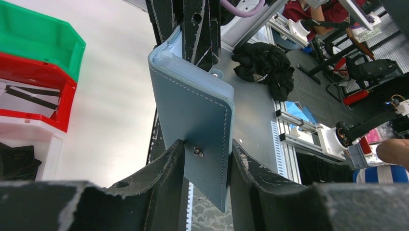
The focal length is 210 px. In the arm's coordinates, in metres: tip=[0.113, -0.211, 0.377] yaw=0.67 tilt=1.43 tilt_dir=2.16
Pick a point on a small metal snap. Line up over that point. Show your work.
Small metal snap: at (197, 152)
Going straight down, the gripper lands at: (114, 203)
Offset right in the picture ~ -0.005 m, ignoring height (the point only appears right of the landing spot because of the viewpoint)
Offset up in the picture ~ -0.009 m, ignoring height (the point only appears above the landing spot because of the viewpoint)
Picture right, in the arm's axes = (cos(yaw), sin(yaw)) = (cos(0.67), sin(0.67)) = (0.784, 0.621)
Picture up, in the arm's axes = (-sin(yaw), cos(yaw)) = (-0.621, 0.784)
Move = offset right * picture right + offset up * picture up = -0.005 * (0.784, 0.621) + (-0.009) * (-0.621, 0.784) = (0.002, -0.010) m
Goal = tip + move = (0.113, -0.211) + (0.002, -0.010) = (0.115, -0.221) m
Length of the move = sqrt(0.002**2 + (-0.010)**2) = 0.010 m
Lined up already (within 0.02 m)? 0.010 < 0.02, so yes
